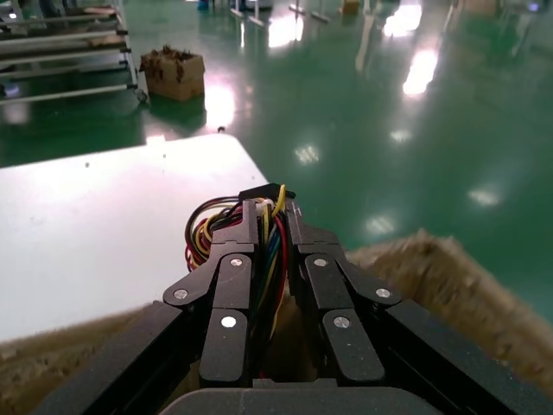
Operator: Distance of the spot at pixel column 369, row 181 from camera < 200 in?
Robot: Yes
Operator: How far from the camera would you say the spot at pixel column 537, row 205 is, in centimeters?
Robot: 196.9 cm
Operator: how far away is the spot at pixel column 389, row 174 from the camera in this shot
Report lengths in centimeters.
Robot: 212.2 cm
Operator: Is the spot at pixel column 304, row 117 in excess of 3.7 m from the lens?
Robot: No
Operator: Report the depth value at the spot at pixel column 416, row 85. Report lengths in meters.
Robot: 3.113 m
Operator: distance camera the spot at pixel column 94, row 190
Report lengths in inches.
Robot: 27.4 in
